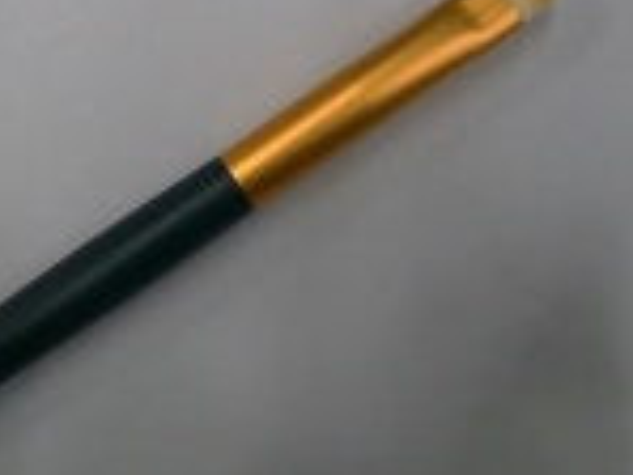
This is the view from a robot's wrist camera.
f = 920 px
Q1. From the camera, how far is the spot at column 74, row 460?
A1. 108 millimeters

Q2. From the camera, how far is the brush at pixel column 180, row 231?
A2. 104 millimeters

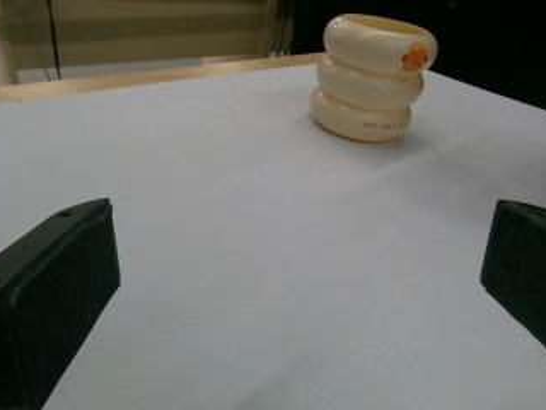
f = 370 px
Q3. From the camera, how far is the spot at column 476, row 243?
A3. 255 millimeters

Q4. From the camera, how far is the spot at column 159, row 368?
A4. 154 millimeters

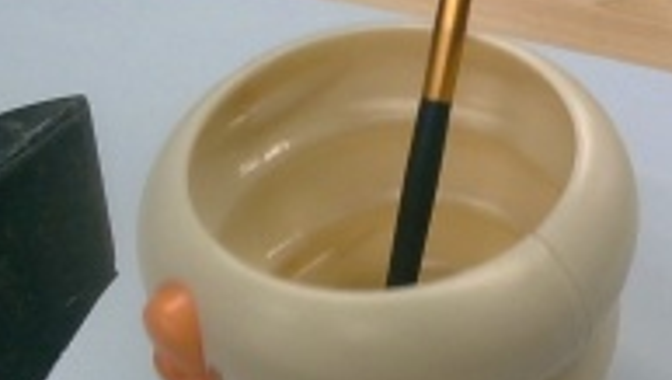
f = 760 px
Q5. From the camera, how far is the brush at pixel column 436, row 99?
A5. 170 millimeters

Q6. From the camera, how far is the cup at pixel column 402, row 322?
A6. 123 millimeters

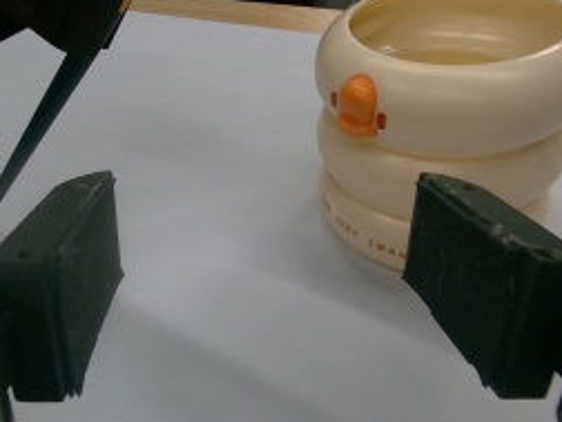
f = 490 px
Q7. From the camera, how far is the spot at column 1, row 48?
A7. 483 millimeters

Q8. From the camera, how far is the cup at pixel column 456, row 112?
A8. 163 millimeters

